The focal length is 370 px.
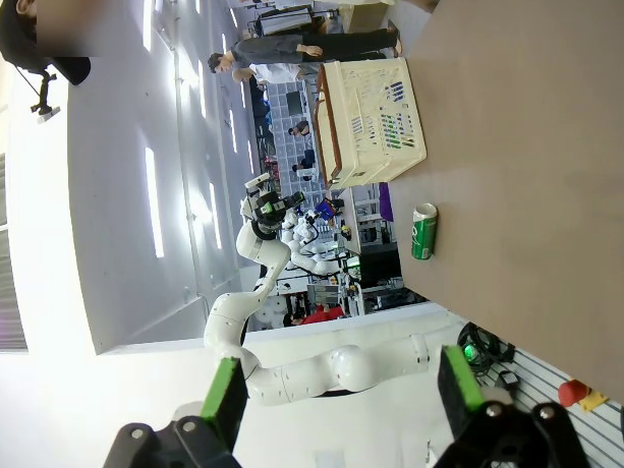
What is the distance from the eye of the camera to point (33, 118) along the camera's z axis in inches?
71.50

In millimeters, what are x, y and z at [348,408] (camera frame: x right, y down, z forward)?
(194, 923, 1787)

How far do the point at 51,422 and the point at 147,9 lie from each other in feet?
12.403

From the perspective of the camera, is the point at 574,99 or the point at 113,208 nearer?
the point at 574,99

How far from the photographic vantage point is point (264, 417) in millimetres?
1767

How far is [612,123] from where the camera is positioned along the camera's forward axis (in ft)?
0.831

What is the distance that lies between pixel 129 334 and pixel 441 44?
2.480m

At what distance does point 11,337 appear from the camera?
6.216 feet

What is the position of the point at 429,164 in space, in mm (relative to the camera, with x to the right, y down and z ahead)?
(262, -157, 785)

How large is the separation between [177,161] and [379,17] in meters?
2.613

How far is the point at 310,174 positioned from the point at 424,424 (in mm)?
4171

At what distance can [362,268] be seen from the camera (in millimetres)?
3440

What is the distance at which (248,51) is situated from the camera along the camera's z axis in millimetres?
2352

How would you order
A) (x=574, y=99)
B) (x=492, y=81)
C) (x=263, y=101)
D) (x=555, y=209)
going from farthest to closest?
(x=263, y=101) → (x=492, y=81) → (x=555, y=209) → (x=574, y=99)

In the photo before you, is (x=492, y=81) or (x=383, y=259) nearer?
(x=492, y=81)

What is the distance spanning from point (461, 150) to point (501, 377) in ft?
1.657

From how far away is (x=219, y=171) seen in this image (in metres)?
4.716

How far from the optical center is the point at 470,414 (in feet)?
0.300

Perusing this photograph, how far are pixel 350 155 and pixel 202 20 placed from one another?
5112 mm

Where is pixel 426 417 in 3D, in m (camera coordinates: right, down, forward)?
(0.643, 1.033, 1.822)

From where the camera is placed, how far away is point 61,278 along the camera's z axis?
1.814m

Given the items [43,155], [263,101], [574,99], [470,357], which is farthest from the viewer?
[263,101]
